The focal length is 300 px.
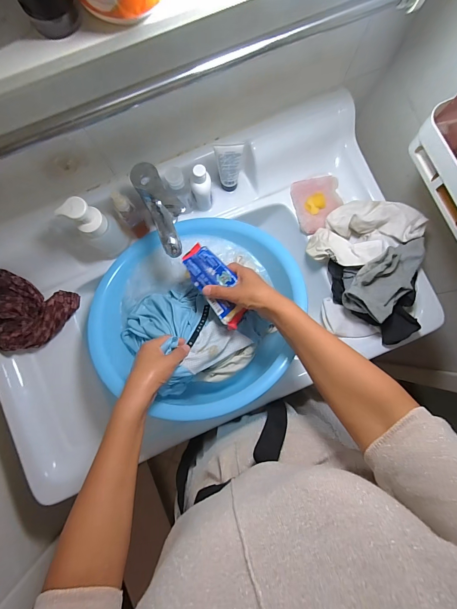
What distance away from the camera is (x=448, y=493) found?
22.5 centimetres

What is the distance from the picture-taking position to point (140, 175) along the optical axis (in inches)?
18.18

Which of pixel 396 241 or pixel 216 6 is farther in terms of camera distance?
pixel 396 241

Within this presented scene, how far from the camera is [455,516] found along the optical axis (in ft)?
0.698

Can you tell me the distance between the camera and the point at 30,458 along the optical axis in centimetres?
53.2

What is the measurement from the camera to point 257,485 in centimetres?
28.1

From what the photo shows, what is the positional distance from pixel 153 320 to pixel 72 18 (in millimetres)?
410

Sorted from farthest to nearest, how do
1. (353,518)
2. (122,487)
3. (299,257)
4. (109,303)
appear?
(299,257) > (109,303) > (122,487) > (353,518)

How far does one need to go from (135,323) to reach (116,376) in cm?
10.6

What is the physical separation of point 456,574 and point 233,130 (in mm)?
623

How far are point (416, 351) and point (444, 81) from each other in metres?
0.602

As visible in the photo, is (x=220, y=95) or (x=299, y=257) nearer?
(x=220, y=95)

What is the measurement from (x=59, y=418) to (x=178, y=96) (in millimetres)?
600

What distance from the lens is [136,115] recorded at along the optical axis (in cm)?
45.5

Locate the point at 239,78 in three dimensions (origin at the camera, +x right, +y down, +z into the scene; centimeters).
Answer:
(1.7, -37.1, 49.4)

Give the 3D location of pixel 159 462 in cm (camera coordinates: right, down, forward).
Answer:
(-20.8, 48.0, 91.4)

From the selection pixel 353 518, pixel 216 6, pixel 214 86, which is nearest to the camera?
pixel 353 518

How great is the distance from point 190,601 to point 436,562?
0.494 ft

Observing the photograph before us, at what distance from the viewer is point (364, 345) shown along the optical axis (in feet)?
1.897

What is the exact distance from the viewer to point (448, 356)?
2.377 feet

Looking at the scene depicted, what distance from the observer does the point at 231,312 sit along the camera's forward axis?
0.494m

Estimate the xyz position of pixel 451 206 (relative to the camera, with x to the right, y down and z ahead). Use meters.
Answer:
(0.325, -0.142, 0.438)

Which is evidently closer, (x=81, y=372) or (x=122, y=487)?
(x=122, y=487)
